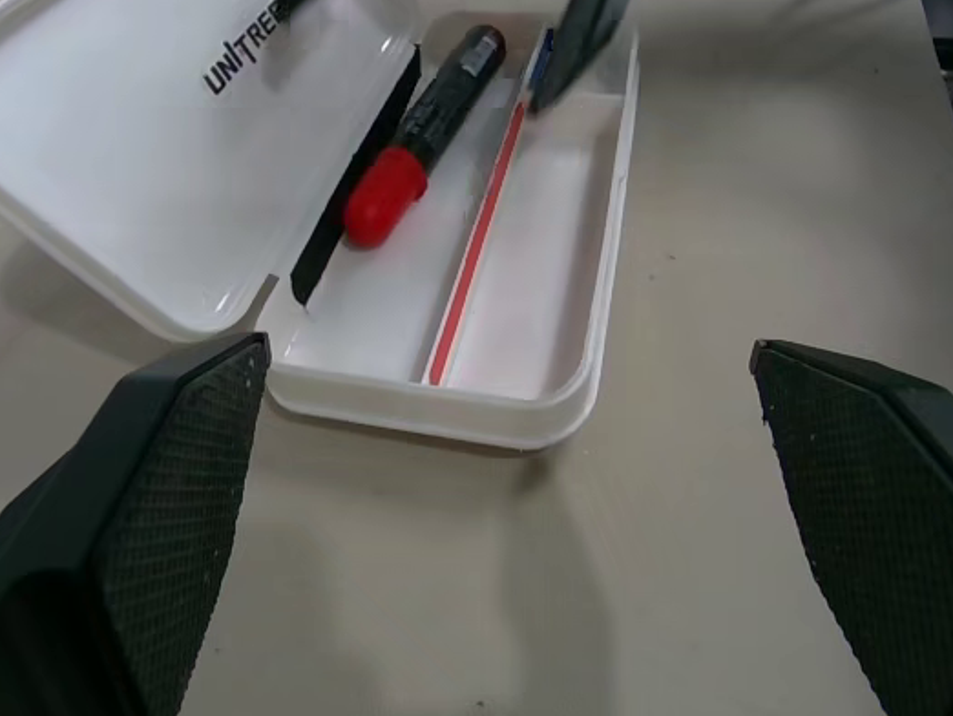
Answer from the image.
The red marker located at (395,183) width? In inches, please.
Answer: 0.7 in
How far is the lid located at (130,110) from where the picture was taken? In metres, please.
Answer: 0.186 m
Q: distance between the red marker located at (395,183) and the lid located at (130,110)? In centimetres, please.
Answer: 7.9 cm
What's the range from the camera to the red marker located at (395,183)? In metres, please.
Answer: 0.230 m
